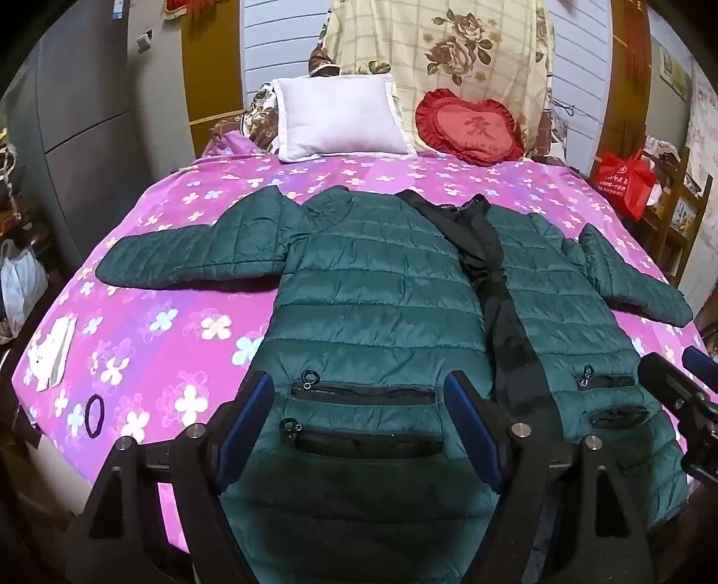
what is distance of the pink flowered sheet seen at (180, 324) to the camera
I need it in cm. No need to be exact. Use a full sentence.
The camera sees the pink flowered sheet seen at (180, 324) at a depth of 28 centimetres.

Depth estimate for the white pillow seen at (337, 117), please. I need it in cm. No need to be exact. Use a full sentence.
The white pillow seen at (337, 117) is at a depth of 69 centimetres.

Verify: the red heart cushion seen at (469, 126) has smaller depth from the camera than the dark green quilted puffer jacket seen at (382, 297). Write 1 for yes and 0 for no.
0

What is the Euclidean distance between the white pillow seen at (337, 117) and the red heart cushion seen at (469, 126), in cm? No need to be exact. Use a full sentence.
A string stretched from the white pillow seen at (337, 117) to the red heart cushion seen at (469, 126) would measure 52 centimetres.

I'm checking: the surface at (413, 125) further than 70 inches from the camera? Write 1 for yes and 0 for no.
0

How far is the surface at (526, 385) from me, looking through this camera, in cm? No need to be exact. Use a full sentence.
The camera sees the surface at (526, 385) at a depth of 20 centimetres.

